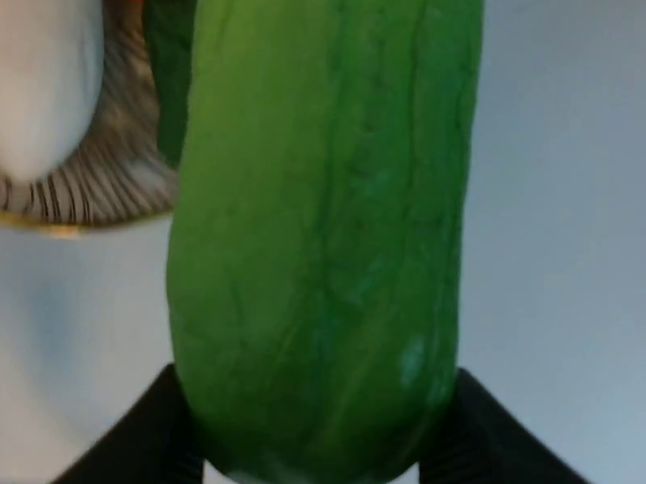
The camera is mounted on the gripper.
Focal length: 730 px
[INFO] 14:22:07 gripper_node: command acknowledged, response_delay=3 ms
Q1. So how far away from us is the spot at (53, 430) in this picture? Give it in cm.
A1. The camera is 25.9cm from the spot at (53, 430).

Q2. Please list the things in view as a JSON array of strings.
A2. ["cucumber", "striped dish", "smooth white object", "dark green object", "black gripper fingers", "pale surface"]

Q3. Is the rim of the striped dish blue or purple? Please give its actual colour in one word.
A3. Gold

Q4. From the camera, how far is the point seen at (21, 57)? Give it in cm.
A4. I'd say 20.8cm.

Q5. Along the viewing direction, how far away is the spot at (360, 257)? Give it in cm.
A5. Somewhere near 8.9cm.

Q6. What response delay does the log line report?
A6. The reported response delay is 3 ms.

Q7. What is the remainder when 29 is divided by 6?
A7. The remainder is 5.

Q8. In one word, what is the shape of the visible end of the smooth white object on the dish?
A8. Rounded

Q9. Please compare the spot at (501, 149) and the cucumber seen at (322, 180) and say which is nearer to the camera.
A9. The cucumber seen at (322, 180), by the look of it.

